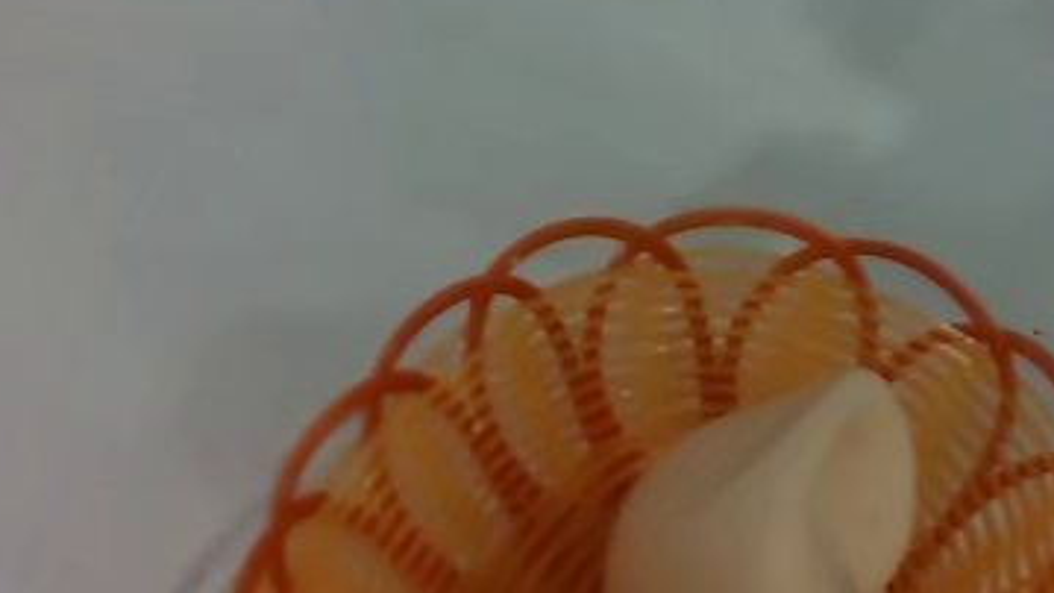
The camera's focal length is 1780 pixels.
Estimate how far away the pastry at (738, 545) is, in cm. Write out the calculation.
Real size: about 4.7 cm
Endpoints: (616, 520), (892, 578)
Size in pixels = sqrt((892 - 616)^2 + (578 - 520)^2) = 282 px
Depth = focal length * real size / size in pixels = 1780 * 4.7 / 282 = 29.7 cm
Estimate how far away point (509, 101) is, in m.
0.414
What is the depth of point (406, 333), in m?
0.298
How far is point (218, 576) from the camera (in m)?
0.313
